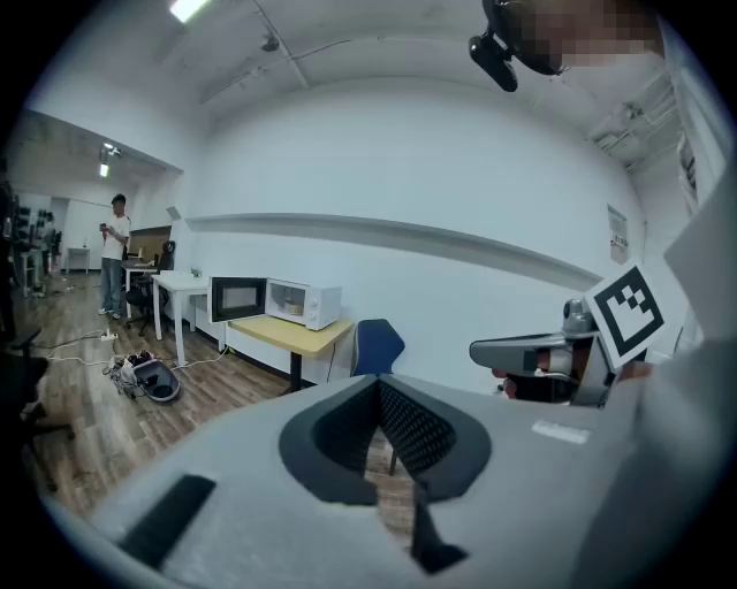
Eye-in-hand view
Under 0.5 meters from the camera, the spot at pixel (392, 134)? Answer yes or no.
No.
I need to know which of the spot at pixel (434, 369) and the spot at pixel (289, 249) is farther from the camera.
The spot at pixel (289, 249).
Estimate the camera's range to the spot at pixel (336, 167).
1.130 meters.
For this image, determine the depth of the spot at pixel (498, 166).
0.920 meters.
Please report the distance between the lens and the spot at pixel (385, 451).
1.032 meters.
